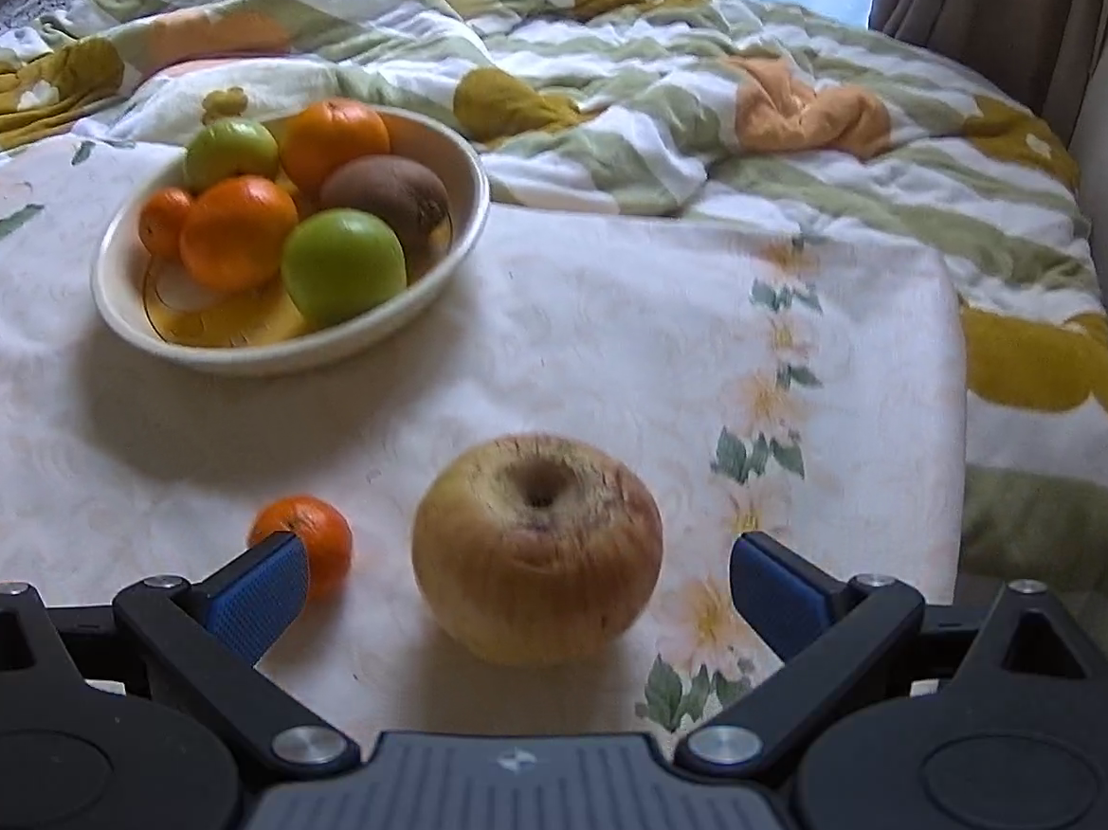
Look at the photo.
farther one between the green apple at (343, 259) and the bowl:
The bowl
object width the green apple at (343, 259):
4.9cm
